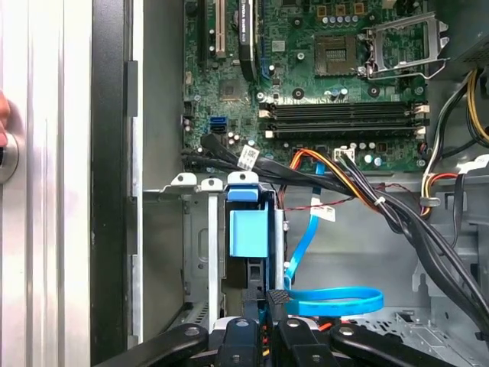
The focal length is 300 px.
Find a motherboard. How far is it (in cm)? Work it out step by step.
Position in the image: (277, 83)
Edge pixels: (184, 86), (425, 86)
Size in pixels = 425 - 184 = 241 px
Real size ≈ 24.3 cm
Distance = focal length · real size / size in pixels = 300 · 24.3 / 241 = 30.2 cm
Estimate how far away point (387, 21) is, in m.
0.301
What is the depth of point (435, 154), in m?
0.286
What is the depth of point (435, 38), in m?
0.274
